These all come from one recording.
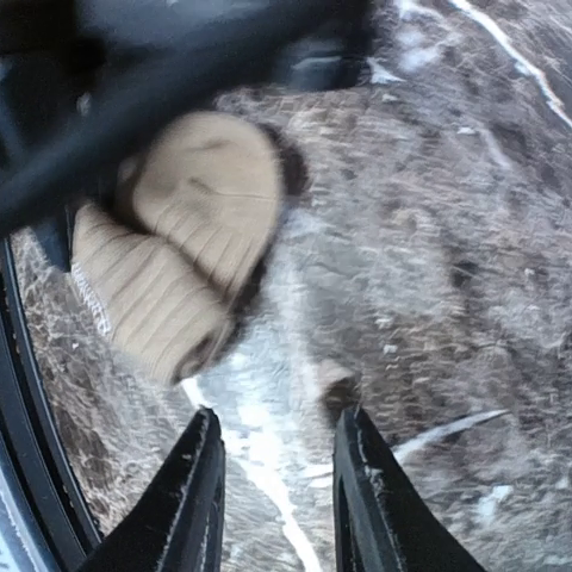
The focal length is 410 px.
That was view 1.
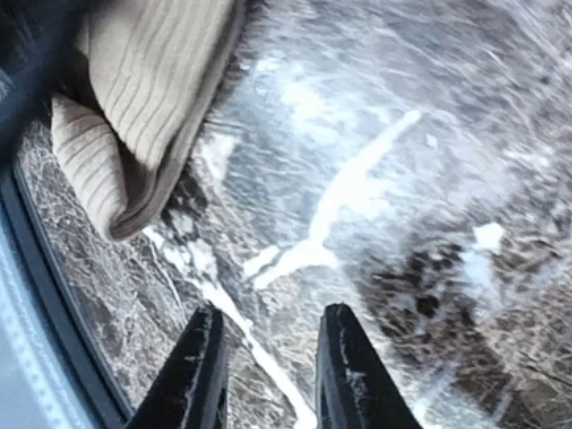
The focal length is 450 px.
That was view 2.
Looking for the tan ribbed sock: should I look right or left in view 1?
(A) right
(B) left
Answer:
B
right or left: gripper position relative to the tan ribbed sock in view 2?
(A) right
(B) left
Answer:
A
